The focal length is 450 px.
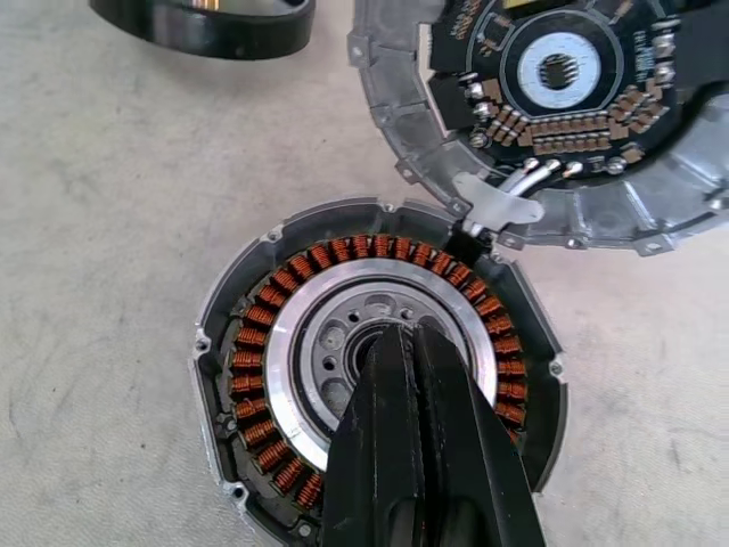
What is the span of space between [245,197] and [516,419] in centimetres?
9.9

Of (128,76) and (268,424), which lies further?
(128,76)

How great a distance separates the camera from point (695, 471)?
0.120 m

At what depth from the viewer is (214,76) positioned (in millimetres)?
162

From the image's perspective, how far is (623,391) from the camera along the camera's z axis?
0.127m

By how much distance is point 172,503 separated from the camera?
0.329ft

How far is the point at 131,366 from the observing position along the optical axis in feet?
0.369

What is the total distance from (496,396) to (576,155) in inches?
2.13

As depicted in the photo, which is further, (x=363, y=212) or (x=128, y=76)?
(x=128, y=76)

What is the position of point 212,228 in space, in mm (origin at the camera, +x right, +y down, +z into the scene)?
(-44, -13, 134)

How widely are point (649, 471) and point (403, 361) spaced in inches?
3.45

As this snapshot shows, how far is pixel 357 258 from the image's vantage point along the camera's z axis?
113 mm

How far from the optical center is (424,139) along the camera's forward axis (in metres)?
0.101

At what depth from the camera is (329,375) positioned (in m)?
0.101

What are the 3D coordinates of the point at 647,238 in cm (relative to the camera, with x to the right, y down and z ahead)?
(5.7, -0.7, 8.9)

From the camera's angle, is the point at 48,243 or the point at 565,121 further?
the point at 48,243

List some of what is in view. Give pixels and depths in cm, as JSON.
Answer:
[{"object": "lid", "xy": [548, 115], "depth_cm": 8.8}, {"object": "motor housing", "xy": [257, 341], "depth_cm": 10.2}]

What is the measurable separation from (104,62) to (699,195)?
0.181 meters
